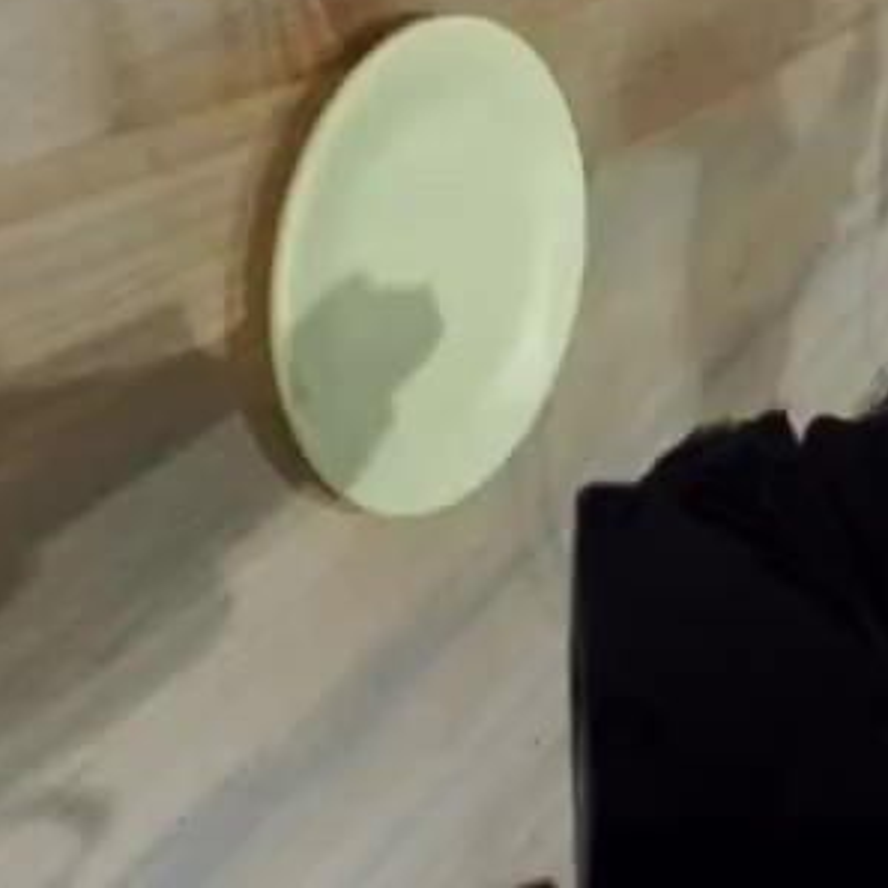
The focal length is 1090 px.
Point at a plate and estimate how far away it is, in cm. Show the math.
Location: (432, 261)
Edge pixels: (398, 515), (457, 16)
Apparent size = sqrt((457 - 398)**2 + (515 - 16)**2) = 502 px
Physical size ~ 11.5 cm
Distance = focal length * physical size / apparent size = 1090 * 11.5 / 502 = 25.0 cm
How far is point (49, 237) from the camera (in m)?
0.17
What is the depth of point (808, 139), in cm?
47.1
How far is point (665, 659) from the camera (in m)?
0.14
